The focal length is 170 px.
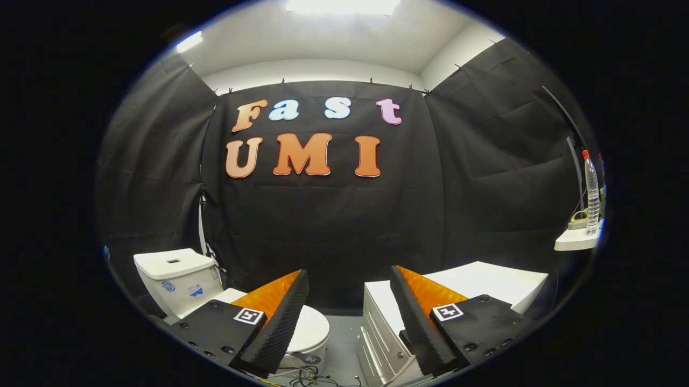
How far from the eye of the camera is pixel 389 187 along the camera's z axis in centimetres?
109.5

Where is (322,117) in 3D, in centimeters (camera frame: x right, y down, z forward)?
(-19.1, -64.3, 111.1)

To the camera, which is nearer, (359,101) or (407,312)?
(407,312)

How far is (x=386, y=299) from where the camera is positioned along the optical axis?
0.45m

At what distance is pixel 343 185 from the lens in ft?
3.54

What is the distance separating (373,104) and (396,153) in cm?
49.5

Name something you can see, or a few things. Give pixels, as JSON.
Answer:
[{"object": "white toilet lid", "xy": [312, 328]}, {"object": "pale ceiling", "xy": [334, 37]}, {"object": "white ceramic toilet", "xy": [177, 279]}, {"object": "red cap", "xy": [585, 154]}, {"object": "grey floor", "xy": [344, 344]}, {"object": "small white shelf", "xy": [576, 239]}]

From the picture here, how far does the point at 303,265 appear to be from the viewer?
40.40 inches

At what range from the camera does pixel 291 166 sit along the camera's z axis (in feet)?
3.53

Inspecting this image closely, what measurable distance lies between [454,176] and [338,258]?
101.6 cm

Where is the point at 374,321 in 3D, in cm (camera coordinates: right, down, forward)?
(7.7, 44.3, 39.0)

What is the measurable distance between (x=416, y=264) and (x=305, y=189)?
95.7 centimetres

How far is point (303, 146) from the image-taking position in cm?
108.6

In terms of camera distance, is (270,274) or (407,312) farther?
(270,274)

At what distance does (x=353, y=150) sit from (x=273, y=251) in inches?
37.11

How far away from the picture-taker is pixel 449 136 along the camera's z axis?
106.0 centimetres

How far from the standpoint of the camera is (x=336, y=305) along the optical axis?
1011mm
